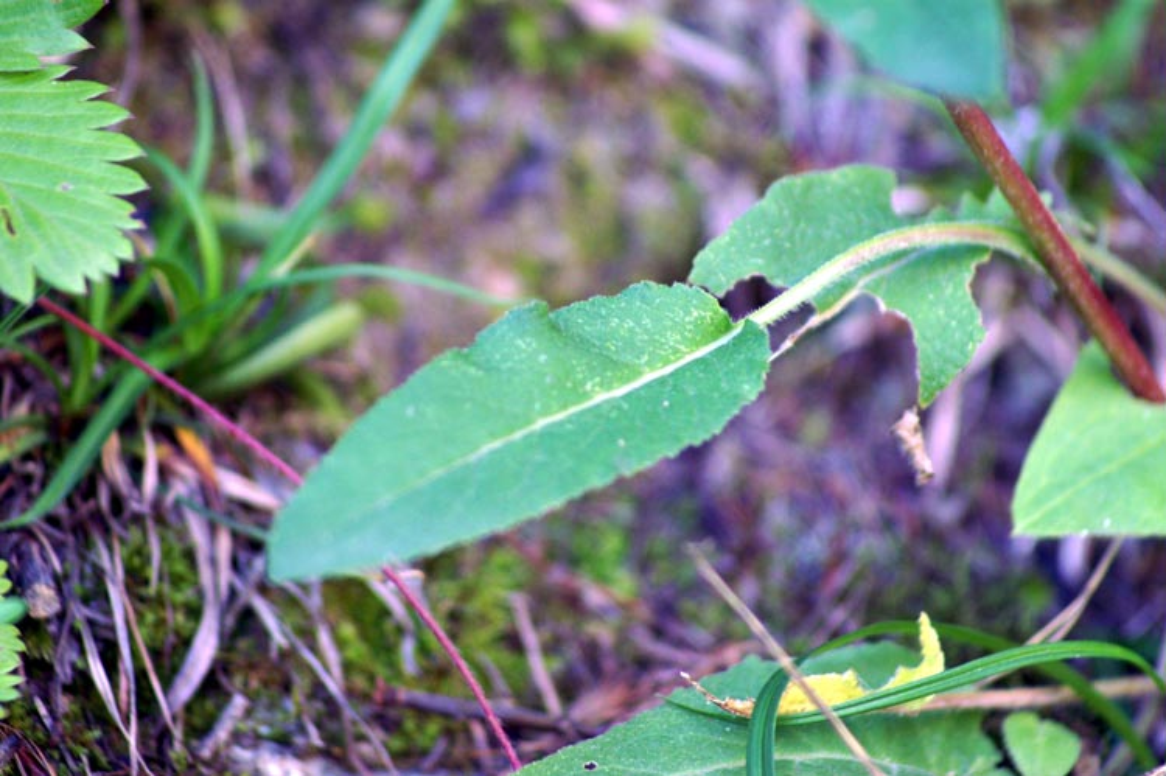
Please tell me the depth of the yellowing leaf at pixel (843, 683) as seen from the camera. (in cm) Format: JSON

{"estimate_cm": 19.6}

